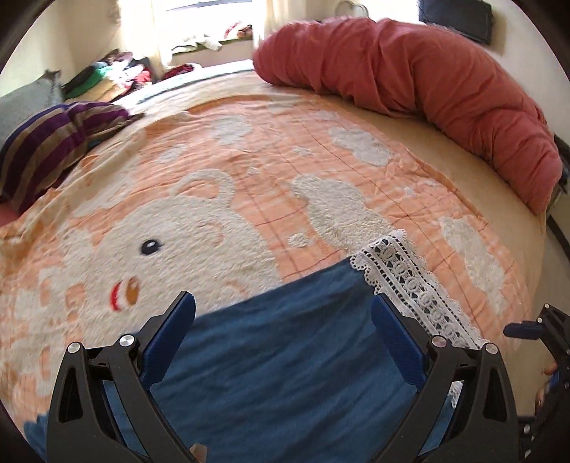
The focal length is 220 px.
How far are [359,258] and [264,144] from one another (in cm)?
27.4

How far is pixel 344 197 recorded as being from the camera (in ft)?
0.897

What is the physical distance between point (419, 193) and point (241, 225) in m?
0.253

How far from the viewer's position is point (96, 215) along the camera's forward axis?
0.916ft

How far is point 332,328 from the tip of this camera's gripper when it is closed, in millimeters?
65

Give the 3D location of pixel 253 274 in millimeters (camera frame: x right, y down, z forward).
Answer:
(-29, 39, 213)

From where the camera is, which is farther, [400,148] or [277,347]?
[400,148]

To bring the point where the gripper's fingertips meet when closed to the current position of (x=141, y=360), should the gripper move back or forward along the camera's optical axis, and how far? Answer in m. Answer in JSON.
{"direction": "back", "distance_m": 0.073}

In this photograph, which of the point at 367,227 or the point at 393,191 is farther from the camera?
the point at 393,191

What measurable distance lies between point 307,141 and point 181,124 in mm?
319

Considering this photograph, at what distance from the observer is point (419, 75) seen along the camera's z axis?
1.083ft

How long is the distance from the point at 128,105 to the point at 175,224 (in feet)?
3.471

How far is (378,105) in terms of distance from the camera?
1.464 ft

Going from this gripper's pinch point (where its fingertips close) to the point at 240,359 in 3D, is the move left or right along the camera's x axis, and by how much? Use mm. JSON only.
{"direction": "left", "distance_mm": 32}

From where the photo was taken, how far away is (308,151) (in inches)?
13.76

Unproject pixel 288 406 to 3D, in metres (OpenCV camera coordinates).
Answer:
(0.004, 0.123, 0.122)

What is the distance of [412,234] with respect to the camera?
225mm

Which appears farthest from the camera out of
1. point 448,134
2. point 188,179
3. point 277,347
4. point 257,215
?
point 448,134

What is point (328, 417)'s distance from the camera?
4.45 inches

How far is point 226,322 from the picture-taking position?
0.543 ft

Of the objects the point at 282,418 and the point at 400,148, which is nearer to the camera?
the point at 282,418

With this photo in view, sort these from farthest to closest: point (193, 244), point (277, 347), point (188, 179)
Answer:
1. point (188, 179)
2. point (193, 244)
3. point (277, 347)

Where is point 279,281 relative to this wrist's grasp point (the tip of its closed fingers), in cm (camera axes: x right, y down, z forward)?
(-0.3, 1.0, 7.7)

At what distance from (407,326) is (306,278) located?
119 mm

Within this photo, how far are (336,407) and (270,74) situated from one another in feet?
2.700

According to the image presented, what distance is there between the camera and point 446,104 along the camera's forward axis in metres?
0.337

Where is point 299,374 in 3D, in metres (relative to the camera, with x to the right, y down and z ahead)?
(0.012, 0.104, 0.139)
